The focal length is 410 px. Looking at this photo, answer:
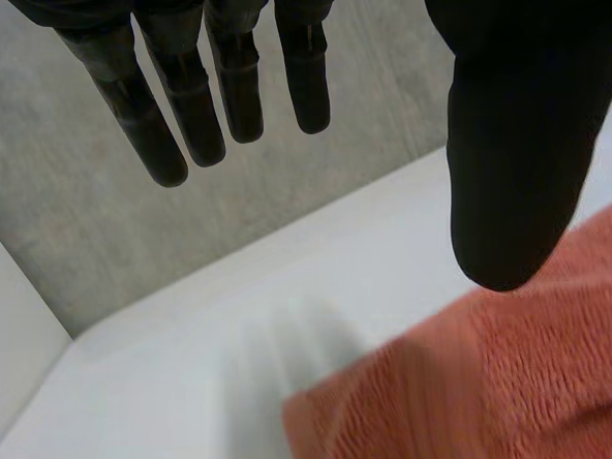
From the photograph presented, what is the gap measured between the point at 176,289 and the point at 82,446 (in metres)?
0.252

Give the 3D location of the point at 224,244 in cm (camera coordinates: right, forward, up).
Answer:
(-11.7, 58.8, -2.2)

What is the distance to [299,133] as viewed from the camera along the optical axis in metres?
0.577

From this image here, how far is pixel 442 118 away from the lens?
61.7 centimetres

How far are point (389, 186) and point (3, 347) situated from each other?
0.495 m

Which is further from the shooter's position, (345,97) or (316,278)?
(345,97)

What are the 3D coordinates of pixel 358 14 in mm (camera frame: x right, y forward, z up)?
(72, 560, 296)

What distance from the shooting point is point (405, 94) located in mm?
597

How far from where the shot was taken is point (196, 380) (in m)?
0.330

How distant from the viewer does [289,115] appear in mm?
569

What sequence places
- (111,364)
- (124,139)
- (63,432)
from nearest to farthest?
1. (63,432)
2. (111,364)
3. (124,139)

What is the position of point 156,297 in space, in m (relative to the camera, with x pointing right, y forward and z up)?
(-0.206, 0.558, -0.094)

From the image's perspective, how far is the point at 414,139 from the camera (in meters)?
0.614

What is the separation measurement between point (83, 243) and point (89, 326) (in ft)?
0.388

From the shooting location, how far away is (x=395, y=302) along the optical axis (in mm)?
318

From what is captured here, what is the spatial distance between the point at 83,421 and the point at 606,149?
1.728ft

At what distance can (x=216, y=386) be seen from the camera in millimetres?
312

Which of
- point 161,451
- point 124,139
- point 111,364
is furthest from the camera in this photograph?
point 124,139

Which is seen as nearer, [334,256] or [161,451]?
[161,451]

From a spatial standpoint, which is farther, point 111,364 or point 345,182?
point 345,182

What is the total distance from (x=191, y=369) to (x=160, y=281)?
0.260 metres

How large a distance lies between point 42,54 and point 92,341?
360 millimetres

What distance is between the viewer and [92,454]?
0.296 m
